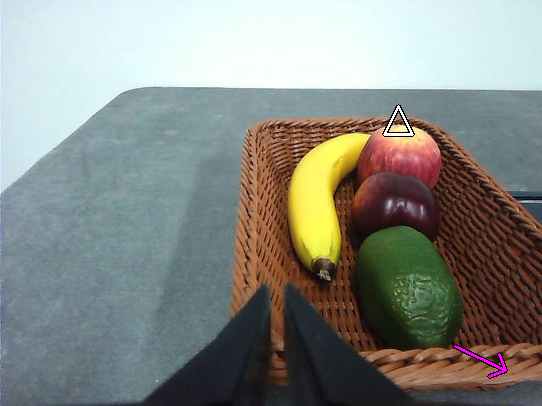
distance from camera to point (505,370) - 16.4 cm
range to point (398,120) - 40.1 cm
